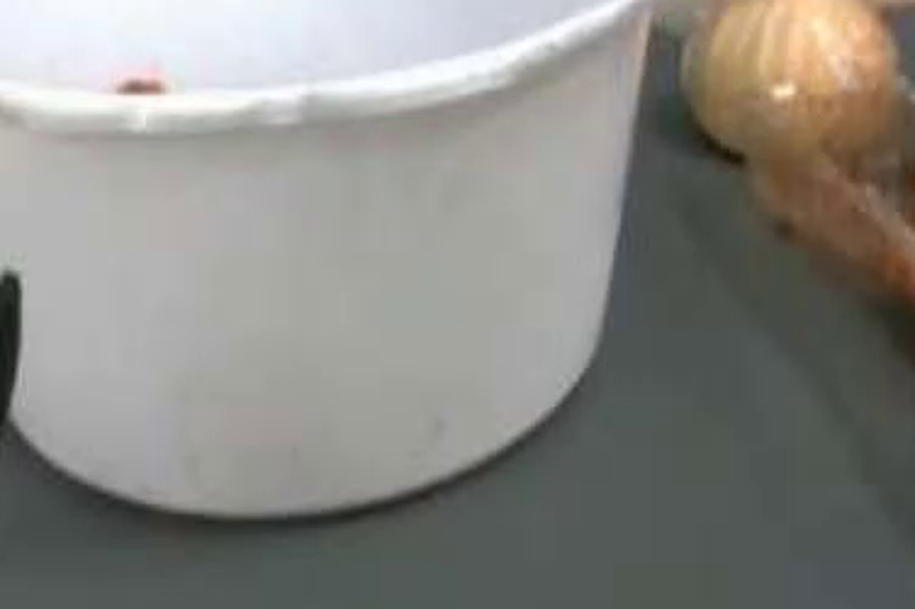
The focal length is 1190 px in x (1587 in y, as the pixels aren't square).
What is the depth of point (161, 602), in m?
0.285
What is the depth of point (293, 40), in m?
0.455
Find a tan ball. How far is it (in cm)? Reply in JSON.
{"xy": [796, 59], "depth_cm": 44.1}
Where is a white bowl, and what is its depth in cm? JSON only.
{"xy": [320, 266], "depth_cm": 27.0}
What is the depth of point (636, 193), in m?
0.443
